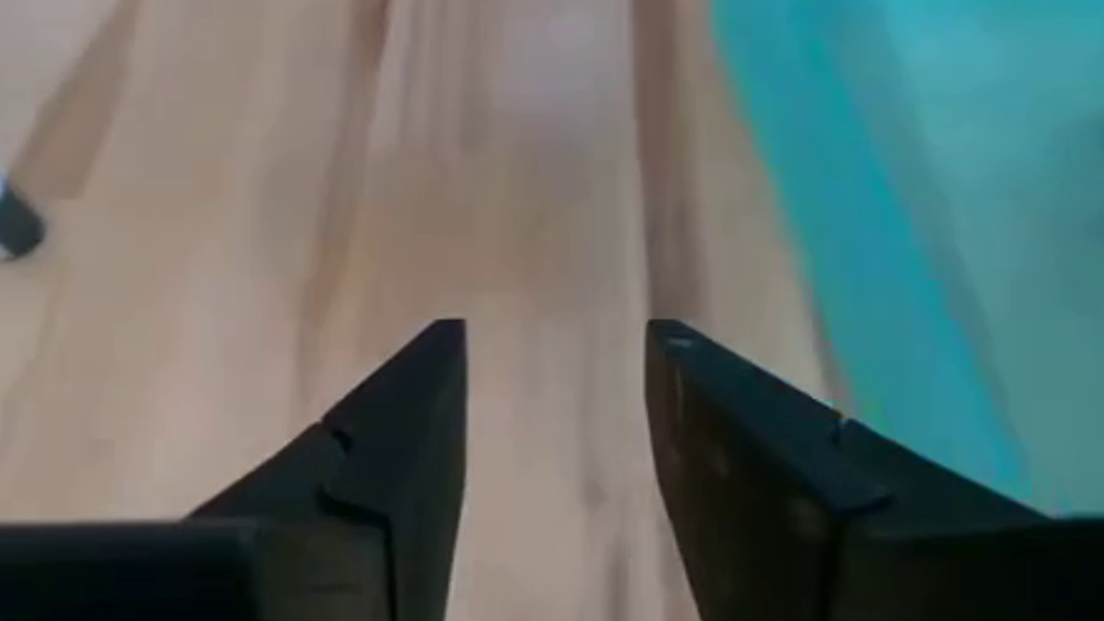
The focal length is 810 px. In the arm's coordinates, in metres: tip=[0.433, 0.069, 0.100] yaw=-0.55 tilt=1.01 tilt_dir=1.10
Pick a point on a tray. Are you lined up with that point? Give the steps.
Tray: at (973, 135)
Spot straight below the gripper: (589, 554)
Gap right in the image ~ 0.126 m
Gap up in the image ~ 0.116 m
Image right, in the arm's axes = (cos(yaw), sin(yaw)) = (cos(-0.55), sin(-0.55)) = (0.853, -0.523)
Image up, in the arm's axes = (-sin(yaw), cos(yaw)) = (0.523, 0.853)
Move = gap right * image right + gap up * image up = 0.126 * (0.853, -0.523) + 0.116 * (0.523, 0.853) = (0.168, 0.033) m
Target = tip + move = (0.433, 0.069) + (0.168, 0.033) = (0.601, 0.102) m
Length of the move = sqrt(0.168**2 + 0.033**2) = 0.171 m
Lined up (within 0.02 m)? 0.171 >= 0.02, so no
